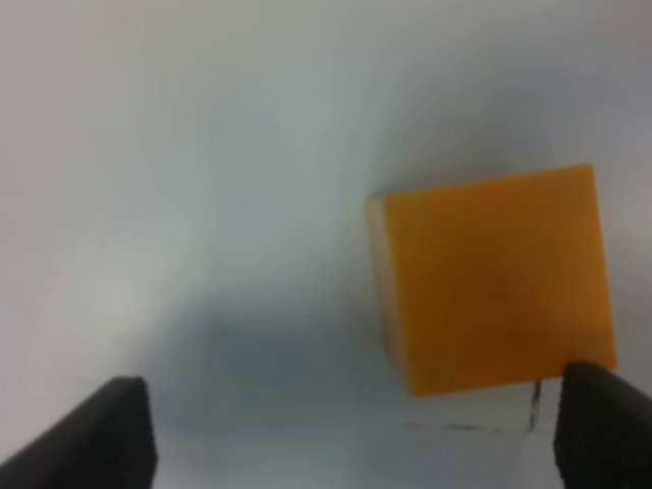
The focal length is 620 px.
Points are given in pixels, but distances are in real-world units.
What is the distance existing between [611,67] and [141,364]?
0.454ft

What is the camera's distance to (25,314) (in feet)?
0.502

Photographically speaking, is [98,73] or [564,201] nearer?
[564,201]

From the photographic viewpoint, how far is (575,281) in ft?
0.391

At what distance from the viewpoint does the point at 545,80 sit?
0.512 ft

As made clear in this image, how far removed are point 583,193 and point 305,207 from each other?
65 millimetres

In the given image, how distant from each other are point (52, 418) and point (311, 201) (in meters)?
0.083

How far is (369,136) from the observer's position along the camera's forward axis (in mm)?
155

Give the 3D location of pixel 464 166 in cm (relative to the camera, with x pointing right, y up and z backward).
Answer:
(3.4, 2.0, -15.6)

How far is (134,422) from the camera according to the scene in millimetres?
110

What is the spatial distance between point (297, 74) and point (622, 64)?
8.1cm

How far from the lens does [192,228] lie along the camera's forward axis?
0.505 ft

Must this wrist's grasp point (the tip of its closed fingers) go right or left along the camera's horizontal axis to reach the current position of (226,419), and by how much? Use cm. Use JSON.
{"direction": "left", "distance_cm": 2.8}

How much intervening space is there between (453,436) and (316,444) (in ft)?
0.115

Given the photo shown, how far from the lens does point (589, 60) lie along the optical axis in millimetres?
156

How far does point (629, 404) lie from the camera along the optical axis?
3.86 inches

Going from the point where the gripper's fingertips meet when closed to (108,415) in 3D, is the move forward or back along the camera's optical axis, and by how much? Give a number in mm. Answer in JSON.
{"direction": "back", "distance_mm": 21}

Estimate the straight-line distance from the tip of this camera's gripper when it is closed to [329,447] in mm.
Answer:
44

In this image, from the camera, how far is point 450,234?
0.120 meters

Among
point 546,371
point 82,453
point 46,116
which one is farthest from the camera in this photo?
point 46,116

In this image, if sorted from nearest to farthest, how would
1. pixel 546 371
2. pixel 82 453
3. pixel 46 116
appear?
pixel 82 453 < pixel 546 371 < pixel 46 116

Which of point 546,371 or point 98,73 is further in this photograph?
point 98,73

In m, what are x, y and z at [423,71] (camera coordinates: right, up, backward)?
(0.024, 0.043, -0.155)

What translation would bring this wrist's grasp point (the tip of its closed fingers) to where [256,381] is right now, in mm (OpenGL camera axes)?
(-21, -4, -37)

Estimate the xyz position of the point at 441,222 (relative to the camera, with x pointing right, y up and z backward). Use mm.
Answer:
(22, 4, -120)

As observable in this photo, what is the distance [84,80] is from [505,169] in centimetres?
10.6

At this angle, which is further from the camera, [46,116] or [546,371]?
[46,116]
